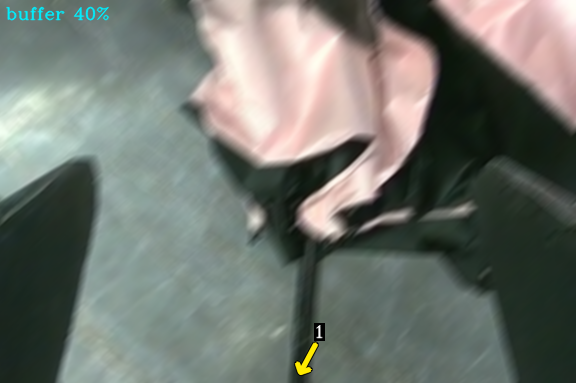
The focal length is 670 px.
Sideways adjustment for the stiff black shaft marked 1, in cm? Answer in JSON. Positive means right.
{"right_cm": 0.5}

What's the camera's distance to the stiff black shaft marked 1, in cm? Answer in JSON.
{"value_cm": 27.9}

